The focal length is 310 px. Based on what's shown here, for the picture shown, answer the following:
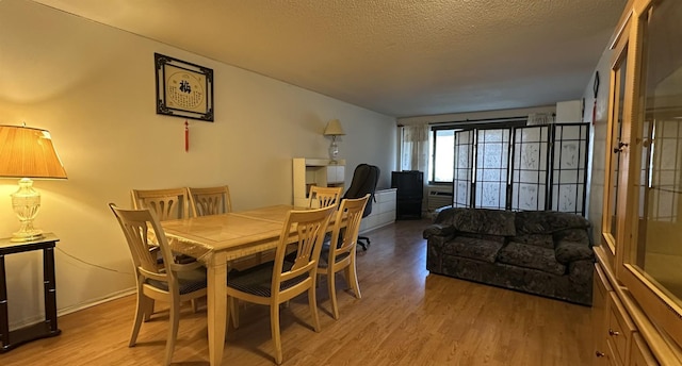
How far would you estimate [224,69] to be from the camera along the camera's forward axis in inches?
138

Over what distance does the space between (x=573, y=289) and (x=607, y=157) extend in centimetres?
188

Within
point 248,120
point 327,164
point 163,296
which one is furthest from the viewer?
point 327,164

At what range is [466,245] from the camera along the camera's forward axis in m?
3.28

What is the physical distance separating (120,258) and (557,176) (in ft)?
15.2

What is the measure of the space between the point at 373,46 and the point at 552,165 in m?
2.54

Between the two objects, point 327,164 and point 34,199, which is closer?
point 34,199

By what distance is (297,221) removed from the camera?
72.9 inches

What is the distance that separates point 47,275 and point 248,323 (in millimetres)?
1366

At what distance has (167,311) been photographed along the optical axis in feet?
8.32

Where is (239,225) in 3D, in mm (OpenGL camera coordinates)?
(-770, -318, -2375)

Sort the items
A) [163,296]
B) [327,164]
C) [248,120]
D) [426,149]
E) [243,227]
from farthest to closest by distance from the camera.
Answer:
[426,149] → [327,164] → [248,120] → [243,227] → [163,296]

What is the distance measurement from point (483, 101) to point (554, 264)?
325 cm

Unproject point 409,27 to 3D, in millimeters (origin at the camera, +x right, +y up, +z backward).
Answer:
(545, 1238, -2490)

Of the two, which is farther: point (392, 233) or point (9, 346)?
point (392, 233)

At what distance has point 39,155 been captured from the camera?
1.99 meters

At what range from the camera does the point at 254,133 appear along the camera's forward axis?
12.7ft

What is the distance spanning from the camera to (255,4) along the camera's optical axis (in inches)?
86.3

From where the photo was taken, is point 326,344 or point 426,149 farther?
point 426,149

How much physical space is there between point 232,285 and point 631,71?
85.8 inches

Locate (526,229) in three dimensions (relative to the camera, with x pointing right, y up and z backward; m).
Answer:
(2.00, -0.50, -3.38)

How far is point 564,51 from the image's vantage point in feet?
9.78

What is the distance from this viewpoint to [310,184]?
468 cm
